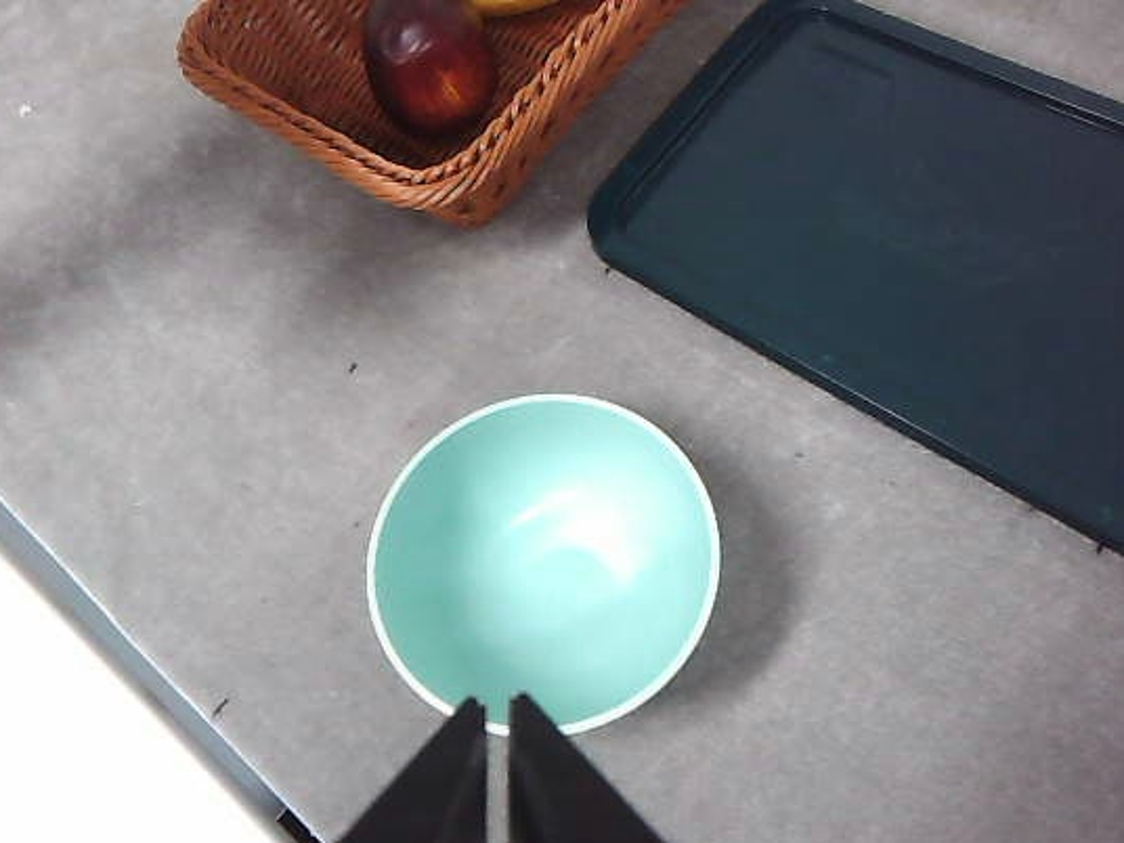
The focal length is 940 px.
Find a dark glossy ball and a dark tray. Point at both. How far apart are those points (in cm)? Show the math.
Dark glossy ball: at (430, 59), depth ≈ 41.1 cm
Dark tray: at (896, 233), depth ≈ 38.1 cm
Gap across the image ≈ 20.6 cm
Depth gap = 41.1 − 38.1 = 3.0 cm
Straight-line distance = √(gap across the image² + depth gap²) = √(20.6² + 3.0²) = 20.8 cm
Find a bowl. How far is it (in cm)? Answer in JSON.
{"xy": [544, 554], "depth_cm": 37.2}
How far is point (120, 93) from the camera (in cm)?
54.1
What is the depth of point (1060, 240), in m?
0.362
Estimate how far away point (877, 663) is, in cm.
32.7
